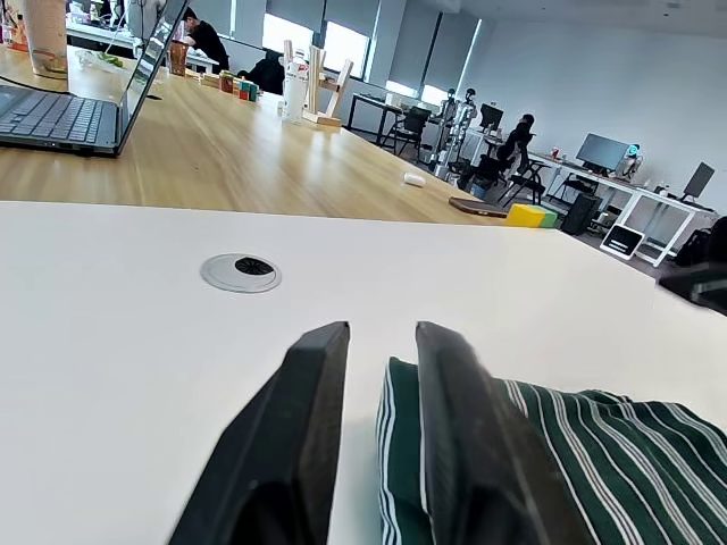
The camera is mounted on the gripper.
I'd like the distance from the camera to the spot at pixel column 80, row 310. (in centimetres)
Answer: 19.3
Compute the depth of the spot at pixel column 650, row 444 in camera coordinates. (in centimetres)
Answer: 20.4
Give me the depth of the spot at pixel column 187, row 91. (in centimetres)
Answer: 90.8
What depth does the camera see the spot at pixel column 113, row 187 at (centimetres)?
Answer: 34.3
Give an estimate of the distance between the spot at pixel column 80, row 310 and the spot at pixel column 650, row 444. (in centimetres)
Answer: 33.9
